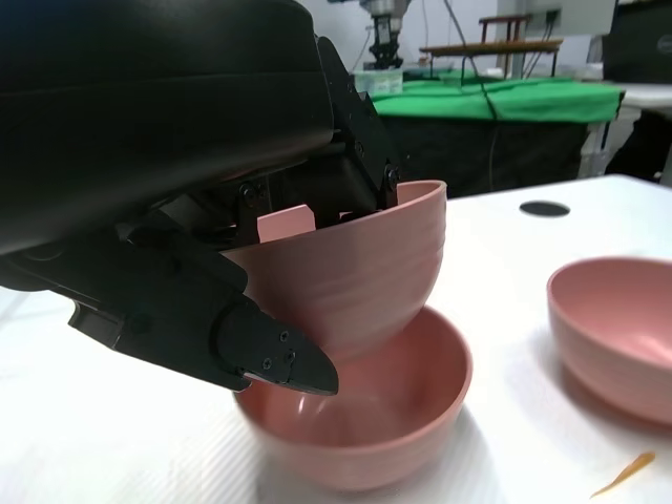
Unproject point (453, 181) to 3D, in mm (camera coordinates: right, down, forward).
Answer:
(242, -155, 906)

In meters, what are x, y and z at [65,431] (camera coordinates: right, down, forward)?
(-0.168, 0.109, 0.251)

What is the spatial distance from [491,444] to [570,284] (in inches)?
4.72

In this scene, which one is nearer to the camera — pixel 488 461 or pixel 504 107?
pixel 488 461

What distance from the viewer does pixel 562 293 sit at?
26.9cm

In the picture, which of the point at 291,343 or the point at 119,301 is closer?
the point at 119,301

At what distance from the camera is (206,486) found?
0.21 m

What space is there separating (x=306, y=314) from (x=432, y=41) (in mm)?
1817

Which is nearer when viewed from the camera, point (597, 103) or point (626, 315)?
point (626, 315)

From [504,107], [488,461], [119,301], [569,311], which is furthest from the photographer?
[504,107]

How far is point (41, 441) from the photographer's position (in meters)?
0.24

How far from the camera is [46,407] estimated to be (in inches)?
10.60

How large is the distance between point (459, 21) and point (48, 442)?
1884 mm

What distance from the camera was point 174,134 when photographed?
0.06m

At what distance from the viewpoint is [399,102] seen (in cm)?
83.7

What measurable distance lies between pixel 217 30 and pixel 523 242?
0.44 m

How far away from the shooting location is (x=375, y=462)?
0.527 feet

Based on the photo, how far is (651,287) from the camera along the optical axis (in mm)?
272

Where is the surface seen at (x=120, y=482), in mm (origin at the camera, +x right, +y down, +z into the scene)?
(-117, 121, 217)

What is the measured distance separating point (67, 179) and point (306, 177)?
0.227 ft

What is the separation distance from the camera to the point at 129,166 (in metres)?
0.06

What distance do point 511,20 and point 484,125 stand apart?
0.45 metres

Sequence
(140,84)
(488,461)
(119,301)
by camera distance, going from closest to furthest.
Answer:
(140,84), (119,301), (488,461)
